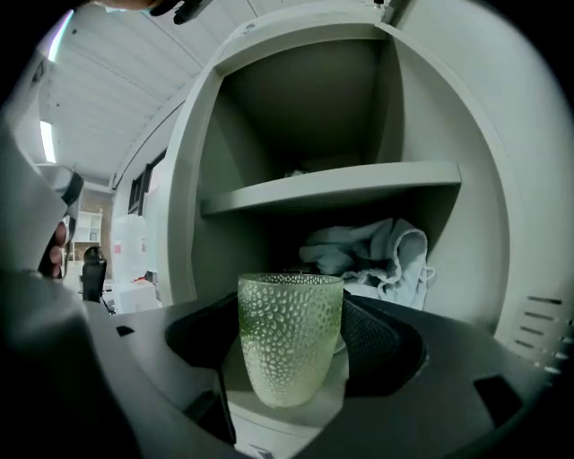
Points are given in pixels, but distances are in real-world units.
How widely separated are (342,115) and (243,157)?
0.850ft

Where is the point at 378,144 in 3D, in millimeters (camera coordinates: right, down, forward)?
(211, -194, 245)

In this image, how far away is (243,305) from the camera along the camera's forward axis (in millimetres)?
72

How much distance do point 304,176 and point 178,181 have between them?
0.115 metres

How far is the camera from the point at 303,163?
462 millimetres

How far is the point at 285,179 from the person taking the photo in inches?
4.73

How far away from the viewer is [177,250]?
0.097m

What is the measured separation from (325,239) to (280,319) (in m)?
0.221

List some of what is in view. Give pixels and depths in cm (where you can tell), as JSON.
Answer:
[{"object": "open cupboard", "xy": [341, 188], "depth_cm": 10.5}, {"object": "dimpled green glass cup", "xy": [290, 314]}]

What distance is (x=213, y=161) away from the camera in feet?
0.557

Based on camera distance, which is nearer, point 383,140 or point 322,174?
point 322,174

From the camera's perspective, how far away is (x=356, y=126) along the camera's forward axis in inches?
11.54

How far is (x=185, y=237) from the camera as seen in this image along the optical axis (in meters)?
0.105

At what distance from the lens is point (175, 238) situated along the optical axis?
0.317 feet

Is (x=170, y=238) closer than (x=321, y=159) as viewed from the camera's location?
Yes

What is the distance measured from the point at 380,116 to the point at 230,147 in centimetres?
30.2

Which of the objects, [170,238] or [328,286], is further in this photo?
[170,238]

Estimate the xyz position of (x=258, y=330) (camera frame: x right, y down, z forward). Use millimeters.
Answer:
(-16, 58, 66)
